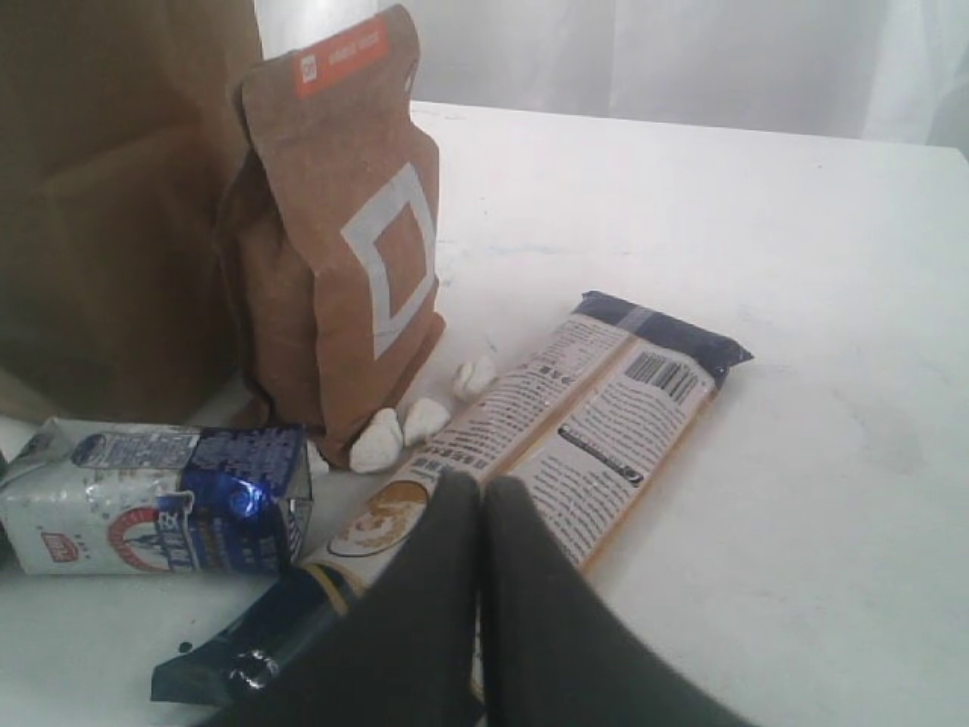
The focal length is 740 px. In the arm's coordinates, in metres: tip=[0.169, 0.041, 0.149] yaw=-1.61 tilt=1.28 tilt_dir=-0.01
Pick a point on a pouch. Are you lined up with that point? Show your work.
Pouch: pixel (341, 227)
Where the gripper would land, going straight down: below the picture
Gap right in the picture ≈ -0.057 m
Gap up in the picture ≈ 0.185 m
Picture right, in the arm's axes = (cos(yaw), sin(yaw)) = (cos(-1.61), sin(-1.61)) = (-0.039, -0.999)
Picture up, in the arm's axes = (-sin(yaw), cos(yaw)) = (0.999, -0.039)
Move = gap right × picture right + gap up × picture up = -0.057 × (-0.039, -0.999) + 0.185 × (0.999, -0.039) = (0.187, 0.050) m
New position = tip + move = (0.169, 0.041) + (0.187, 0.050) = (0.356, 0.091) m
Distance to move = √(0.187² + 0.050²) = 0.194 m
Lined up (within 0.02 m)? 0.194 ≥ 0.02, so no
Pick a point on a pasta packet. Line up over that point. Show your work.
Pasta packet: pixel (606, 411)
Where the gripper would land, going straight down: below the picture
Gap right in the picture ≈ 0.054 m
Gap up in the picture ≈ 0.181 m
Picture right, in the arm's axes = (cos(yaw), sin(yaw)) = (cos(-1.61), sin(-1.61)) = (-0.039, -0.999)
Picture up, in the arm's axes = (-sin(yaw), cos(yaw)) = (0.999, -0.039)
Move = gap right × picture right + gap up × picture up = 0.054 × (-0.039, -0.999) + 0.181 × (0.999, -0.039) = (0.179, -0.061) m
New position = tip + move = (0.169, 0.041) + (0.179, -0.061) = (0.348, -0.020) m
Distance to move = √(0.179² + (-0.061)²) = 0.189 m
Lined up before the move (within 0.02 m)? 0.189 ≥ 0.02, so no
